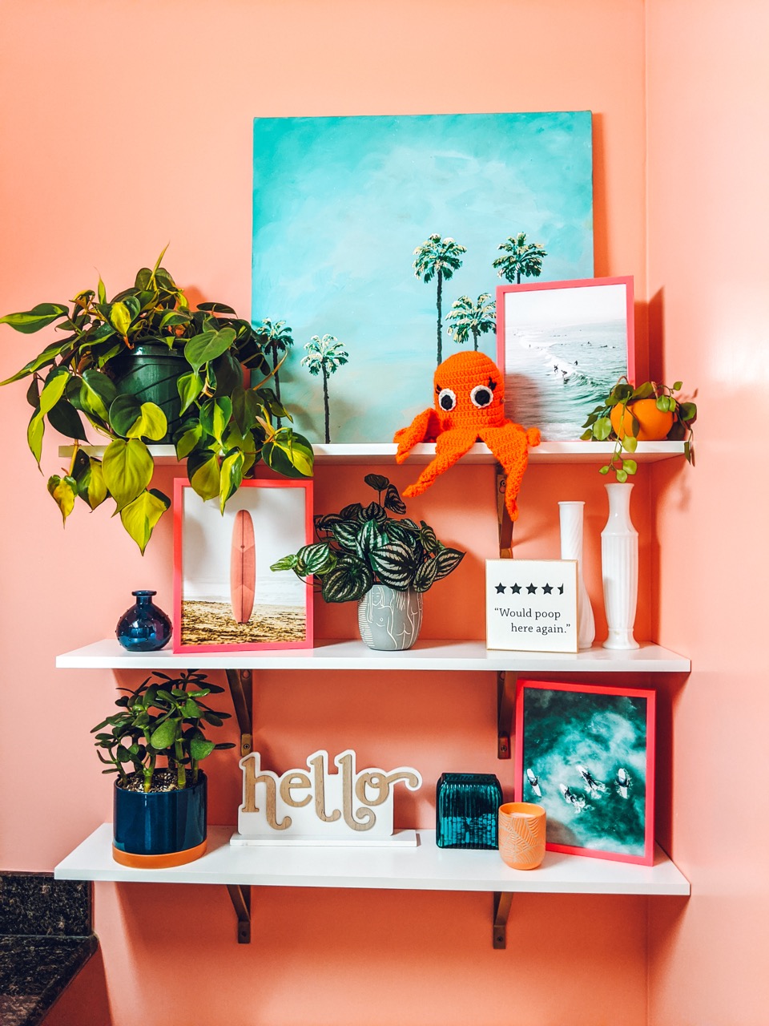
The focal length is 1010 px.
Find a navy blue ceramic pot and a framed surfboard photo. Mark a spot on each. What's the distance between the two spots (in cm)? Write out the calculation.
Navy blue ceramic pot: pixel (160, 826), depth ≈ 148.1 cm
Framed surfboard photo: pixel (241, 568), depth ≈ 154.2 cm
Difference across the image ≈ 39.1 cm
Depth difference = 154.2 − 148.1 = 6.1 cm
Straight-line distance = √(difference across the image² + depth difference²) = √(39.1² + 6.1²) = 39.6 cm
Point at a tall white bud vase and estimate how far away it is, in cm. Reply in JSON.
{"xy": [619, 567], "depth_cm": 152.5}
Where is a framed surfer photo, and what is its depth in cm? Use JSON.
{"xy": [589, 768], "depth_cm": 153.6}
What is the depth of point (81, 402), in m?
1.42
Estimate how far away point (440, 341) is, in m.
1.62
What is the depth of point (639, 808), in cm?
150.5
